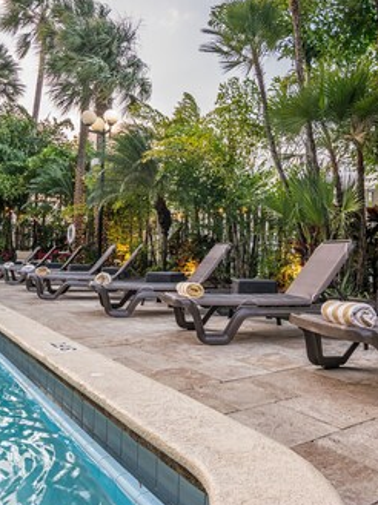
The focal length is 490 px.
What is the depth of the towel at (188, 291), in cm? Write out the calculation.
Edge pixels: (176, 288), (204, 291)
Actual size ≈ 28.4 cm
Size in pixels = √((204 − 176)² + (291 − 288)²) = 28 px
Distance from the camera = focal length × actual size ÷ size in pixels = 490 × 28.4 ÷ 28 = 497.0 cm
